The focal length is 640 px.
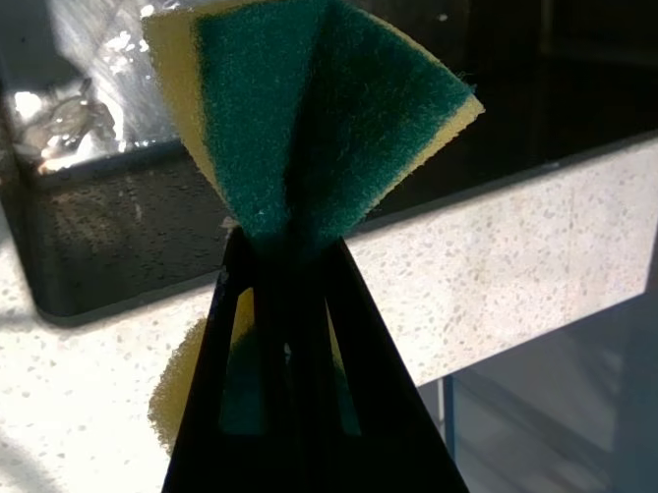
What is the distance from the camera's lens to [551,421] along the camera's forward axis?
0.792 metres

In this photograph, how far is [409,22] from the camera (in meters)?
0.548

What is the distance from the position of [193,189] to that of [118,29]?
133mm

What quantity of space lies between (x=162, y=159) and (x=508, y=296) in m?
0.256

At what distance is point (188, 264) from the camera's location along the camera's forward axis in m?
0.304

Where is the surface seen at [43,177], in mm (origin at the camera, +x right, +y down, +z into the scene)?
(-202, -49, 428)

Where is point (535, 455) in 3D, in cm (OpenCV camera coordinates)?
(24.9, 26.0, 83.1)

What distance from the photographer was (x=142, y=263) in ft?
1.022

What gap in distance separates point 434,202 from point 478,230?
2.9 centimetres

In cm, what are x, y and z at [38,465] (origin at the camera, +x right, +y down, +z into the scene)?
(-13.0, 9.9, 26.5)

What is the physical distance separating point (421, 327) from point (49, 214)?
236mm

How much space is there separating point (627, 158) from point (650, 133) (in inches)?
1.25

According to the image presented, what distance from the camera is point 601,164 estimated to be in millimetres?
383

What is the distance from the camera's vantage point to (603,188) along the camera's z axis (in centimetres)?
38.9

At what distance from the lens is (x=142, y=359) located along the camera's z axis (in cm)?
27.6

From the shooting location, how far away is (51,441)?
26.5 centimetres

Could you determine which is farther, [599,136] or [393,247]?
[599,136]

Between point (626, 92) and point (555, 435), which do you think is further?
point (555, 435)

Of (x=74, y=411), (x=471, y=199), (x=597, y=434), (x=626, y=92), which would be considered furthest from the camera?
(x=597, y=434)

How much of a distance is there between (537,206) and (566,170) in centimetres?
2.6

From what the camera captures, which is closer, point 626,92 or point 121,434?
point 121,434

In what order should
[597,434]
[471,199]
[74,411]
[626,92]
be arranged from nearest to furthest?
[74,411] → [471,199] → [626,92] → [597,434]

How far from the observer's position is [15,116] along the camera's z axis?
0.412m
